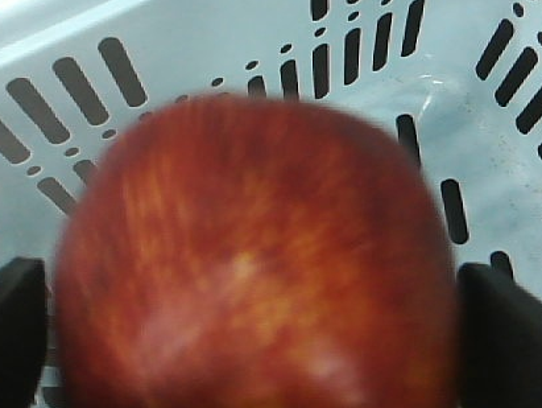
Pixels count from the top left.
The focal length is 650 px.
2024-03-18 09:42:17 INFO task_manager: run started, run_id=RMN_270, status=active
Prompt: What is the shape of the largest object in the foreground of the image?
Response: Roughly round

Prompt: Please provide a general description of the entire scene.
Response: A red, apple-like fruit with yellowish streaks fills much of the foreground and appears slightly blurred. Behind it is a pale plastic container perforated with elongated slots and small oval holes. Dark, out-of-focus gripper fingers are visible at the left and right edges.

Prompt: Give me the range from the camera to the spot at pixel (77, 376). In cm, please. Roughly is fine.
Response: 10 centimeters

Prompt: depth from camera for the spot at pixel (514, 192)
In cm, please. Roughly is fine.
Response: 33 centimeters

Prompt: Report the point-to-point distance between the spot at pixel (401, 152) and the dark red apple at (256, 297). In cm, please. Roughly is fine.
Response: 4 centimeters

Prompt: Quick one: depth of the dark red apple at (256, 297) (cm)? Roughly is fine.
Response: 9 centimeters

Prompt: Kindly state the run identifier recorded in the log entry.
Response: RMN_270

